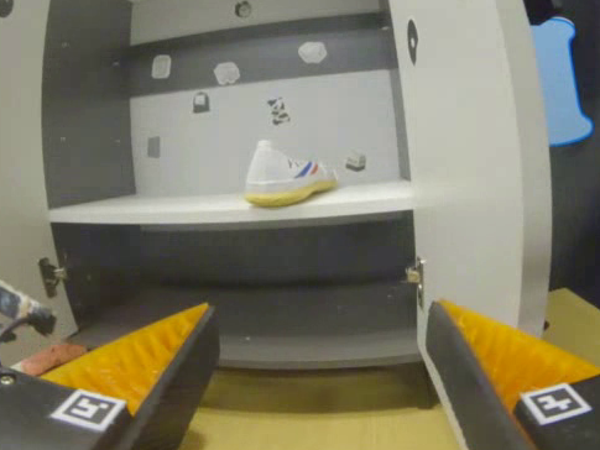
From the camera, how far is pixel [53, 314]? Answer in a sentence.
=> Pixel [53, 314] has a depth from the camera of 44.0 centimetres.
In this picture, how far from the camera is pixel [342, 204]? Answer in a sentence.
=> Along the camera's viewing axis, pixel [342, 204] is 39.8 centimetres out.
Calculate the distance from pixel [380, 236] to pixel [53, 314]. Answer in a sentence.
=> As the crow flies, pixel [380, 236] to pixel [53, 314] is 53.8 centimetres.
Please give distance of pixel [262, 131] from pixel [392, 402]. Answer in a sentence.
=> The distance of pixel [262, 131] from pixel [392, 402] is about 54.7 centimetres.
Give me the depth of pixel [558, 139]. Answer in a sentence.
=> The distance between the lens and pixel [558, 139] is 68.3 centimetres.
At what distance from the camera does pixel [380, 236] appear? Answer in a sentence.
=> From the viewpoint of this photo, pixel [380, 236] is 68.8 centimetres away.
